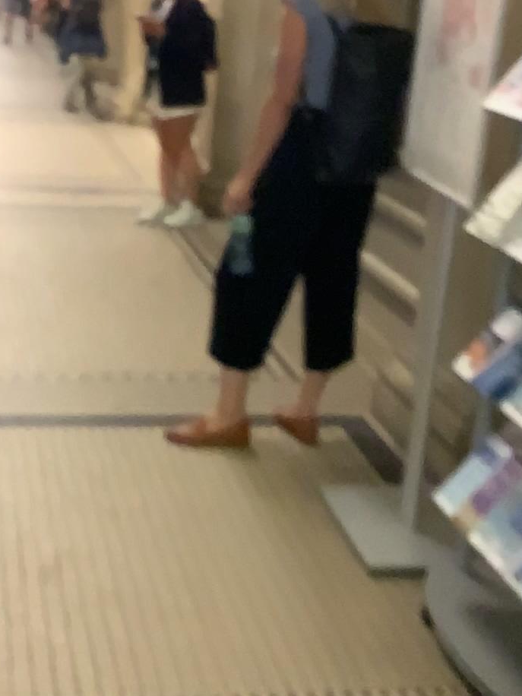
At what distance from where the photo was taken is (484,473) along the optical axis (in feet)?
9.29

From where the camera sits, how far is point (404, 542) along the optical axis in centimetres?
325

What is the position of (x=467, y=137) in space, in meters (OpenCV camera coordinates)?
(0.48, -0.49, 2.91)

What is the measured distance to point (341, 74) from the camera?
356 cm

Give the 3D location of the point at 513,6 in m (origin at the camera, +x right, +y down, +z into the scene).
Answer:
(0.59, -0.80, 2.91)

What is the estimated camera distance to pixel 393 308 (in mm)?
4701

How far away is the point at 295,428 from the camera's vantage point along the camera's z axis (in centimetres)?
400

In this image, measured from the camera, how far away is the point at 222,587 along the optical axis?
302 centimetres

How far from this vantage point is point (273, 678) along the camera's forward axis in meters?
2.67

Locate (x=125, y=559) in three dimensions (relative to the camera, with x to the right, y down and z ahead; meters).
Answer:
(-0.34, 0.53, 3.11)

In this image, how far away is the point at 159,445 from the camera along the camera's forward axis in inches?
152

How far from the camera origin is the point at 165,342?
4.85 metres
